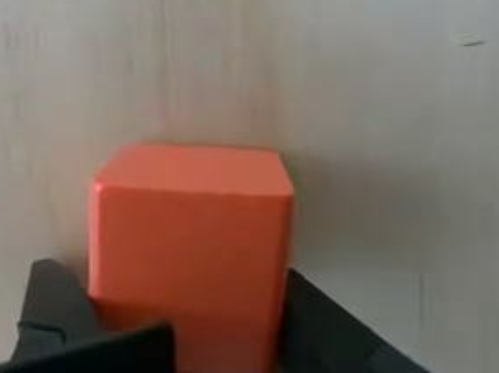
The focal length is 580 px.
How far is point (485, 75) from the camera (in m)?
0.11
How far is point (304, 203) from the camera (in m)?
0.11
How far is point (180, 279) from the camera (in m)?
0.09
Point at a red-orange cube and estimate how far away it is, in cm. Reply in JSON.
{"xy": [190, 203], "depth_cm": 8.2}
